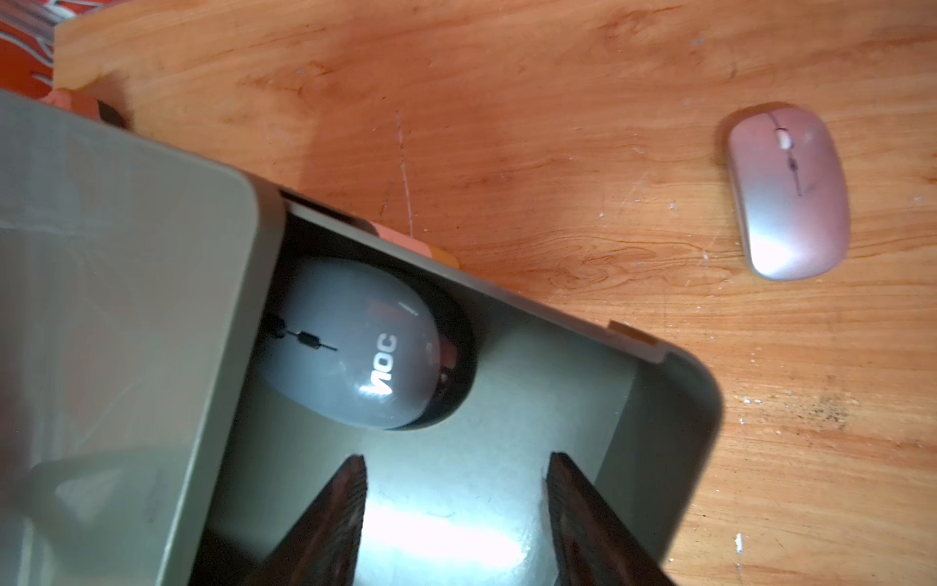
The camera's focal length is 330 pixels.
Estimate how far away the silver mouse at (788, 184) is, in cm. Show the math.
Physical span ≈ 11.1 cm
Opposite edges: (773, 109), (807, 278)
Span in pixels = √((807 - 773)² + (278 - 109)²) = 172 px
Depth = focal length · physical span / span in pixels = 330 · 11.1 / 172 = 21.3 cm
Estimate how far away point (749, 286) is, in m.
0.241
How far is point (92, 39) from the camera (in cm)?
45.1
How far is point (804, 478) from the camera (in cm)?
22.9
